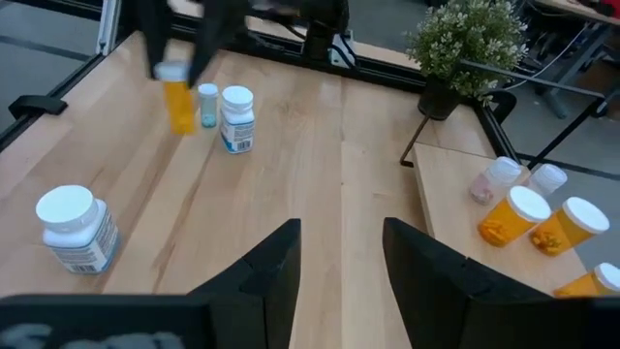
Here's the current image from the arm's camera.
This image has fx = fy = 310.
object length the small orange pill bottle seen at (521, 211)	0.076 metres
depth at the white-capped bottle seen at (80, 232)	0.261 metres
the small orange pill bottle seen at (521, 211) grasp width	0.043 metres
